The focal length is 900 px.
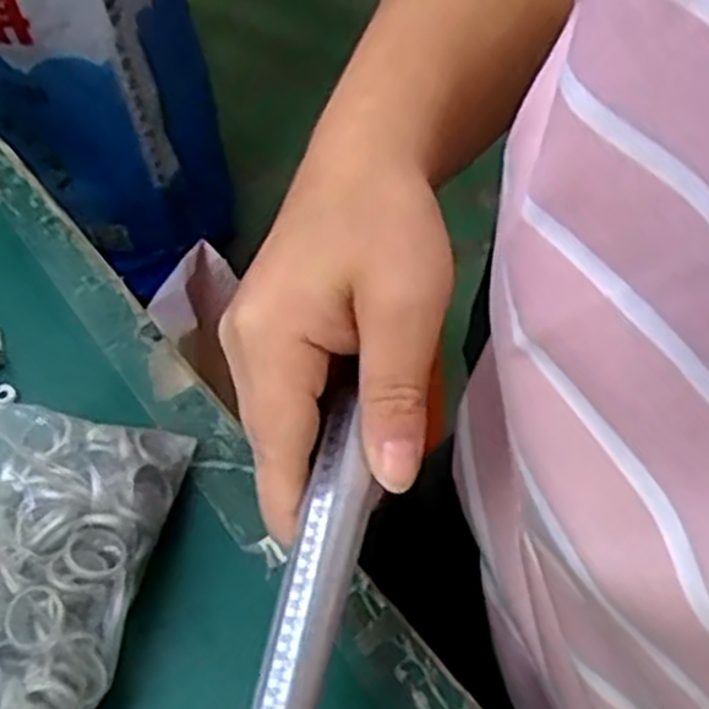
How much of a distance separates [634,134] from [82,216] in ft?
3.466

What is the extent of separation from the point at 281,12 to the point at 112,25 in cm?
63.6

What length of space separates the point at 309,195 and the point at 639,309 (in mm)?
111

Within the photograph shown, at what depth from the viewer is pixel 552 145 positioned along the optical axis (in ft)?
0.754

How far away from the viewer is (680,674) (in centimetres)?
22.1

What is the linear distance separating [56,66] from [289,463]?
0.825 m

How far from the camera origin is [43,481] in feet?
1.067

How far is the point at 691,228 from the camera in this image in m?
0.210

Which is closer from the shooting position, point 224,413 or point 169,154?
point 224,413

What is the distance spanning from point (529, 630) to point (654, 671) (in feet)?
0.382

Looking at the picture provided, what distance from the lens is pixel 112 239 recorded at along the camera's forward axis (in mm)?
1198

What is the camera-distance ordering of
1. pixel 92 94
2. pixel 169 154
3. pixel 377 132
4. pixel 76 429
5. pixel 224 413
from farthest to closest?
1. pixel 169 154
2. pixel 92 94
3. pixel 224 413
4. pixel 76 429
5. pixel 377 132

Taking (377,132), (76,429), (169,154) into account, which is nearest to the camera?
(377,132)

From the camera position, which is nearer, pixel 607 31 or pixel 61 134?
pixel 607 31

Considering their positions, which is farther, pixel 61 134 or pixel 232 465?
pixel 61 134

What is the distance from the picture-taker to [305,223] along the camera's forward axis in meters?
0.277

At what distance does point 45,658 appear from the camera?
0.280m

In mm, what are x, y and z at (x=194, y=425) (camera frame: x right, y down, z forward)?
(-64, 29, 355)

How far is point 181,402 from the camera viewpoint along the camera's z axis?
364 mm

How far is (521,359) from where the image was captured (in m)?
0.256

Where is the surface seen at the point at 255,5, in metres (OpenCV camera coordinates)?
(-0.161, -0.553, 1.495)

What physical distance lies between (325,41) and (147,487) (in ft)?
4.652

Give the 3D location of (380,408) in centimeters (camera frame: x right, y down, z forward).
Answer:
(0.8, 1.7, 27.1)
